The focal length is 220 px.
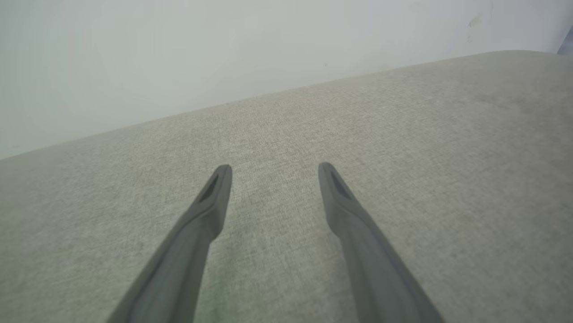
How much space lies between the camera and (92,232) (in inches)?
5.06

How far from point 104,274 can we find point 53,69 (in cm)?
45.2

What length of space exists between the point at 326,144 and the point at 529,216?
0.416 feet

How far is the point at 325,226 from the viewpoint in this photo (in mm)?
118

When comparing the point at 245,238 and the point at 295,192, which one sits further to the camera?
the point at 295,192

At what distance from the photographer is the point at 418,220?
116mm

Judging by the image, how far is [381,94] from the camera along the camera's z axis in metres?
0.249

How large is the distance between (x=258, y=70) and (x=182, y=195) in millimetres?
377

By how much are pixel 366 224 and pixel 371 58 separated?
20.29 inches

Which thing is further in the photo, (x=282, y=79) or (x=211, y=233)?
(x=282, y=79)

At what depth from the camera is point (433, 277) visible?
0.094 meters

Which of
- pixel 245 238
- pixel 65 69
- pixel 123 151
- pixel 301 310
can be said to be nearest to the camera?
pixel 301 310

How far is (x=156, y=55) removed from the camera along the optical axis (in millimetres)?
383

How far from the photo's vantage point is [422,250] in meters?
0.103

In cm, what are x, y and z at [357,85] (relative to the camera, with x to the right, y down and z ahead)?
(9.3, -9.0, 28.5)

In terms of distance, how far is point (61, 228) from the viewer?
0.133m

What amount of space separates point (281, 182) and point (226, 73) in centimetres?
37.3

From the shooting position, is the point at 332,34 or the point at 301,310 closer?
the point at 301,310

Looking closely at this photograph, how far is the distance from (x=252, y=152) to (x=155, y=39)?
0.331 m

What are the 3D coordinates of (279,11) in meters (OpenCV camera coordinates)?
(-0.012, -0.268, 0.409)

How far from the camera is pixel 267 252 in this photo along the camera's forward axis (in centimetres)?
10.9

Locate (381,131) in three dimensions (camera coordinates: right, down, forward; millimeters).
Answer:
(81, -19, 186)

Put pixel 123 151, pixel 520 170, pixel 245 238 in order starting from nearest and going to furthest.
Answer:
pixel 245 238
pixel 520 170
pixel 123 151
